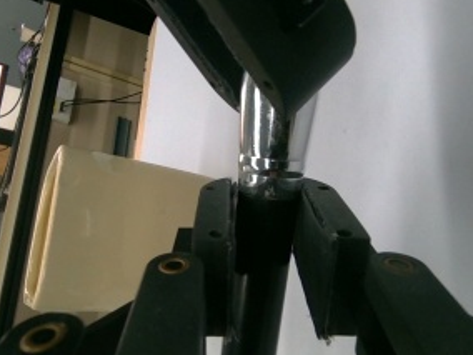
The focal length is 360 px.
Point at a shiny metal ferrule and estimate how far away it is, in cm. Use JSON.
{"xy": [273, 134], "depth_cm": 8.0}
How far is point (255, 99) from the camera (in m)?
0.078
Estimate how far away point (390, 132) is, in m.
0.148
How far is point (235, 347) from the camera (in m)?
0.090
